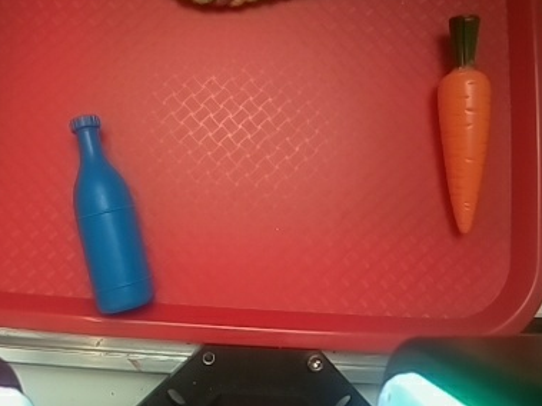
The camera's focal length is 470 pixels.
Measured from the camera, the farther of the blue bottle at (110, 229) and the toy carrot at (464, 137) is the toy carrot.
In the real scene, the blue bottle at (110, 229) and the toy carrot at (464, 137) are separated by 21.6 cm, point to point.
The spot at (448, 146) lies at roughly 30.6 cm from the camera.
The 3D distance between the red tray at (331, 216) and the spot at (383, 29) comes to 12.8 cm.
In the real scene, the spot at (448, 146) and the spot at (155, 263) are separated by 19.4 cm, point to point.
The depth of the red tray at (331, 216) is 30.4 cm.
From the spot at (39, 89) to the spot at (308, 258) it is 20.2 cm.
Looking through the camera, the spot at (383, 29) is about 31.9 cm away.
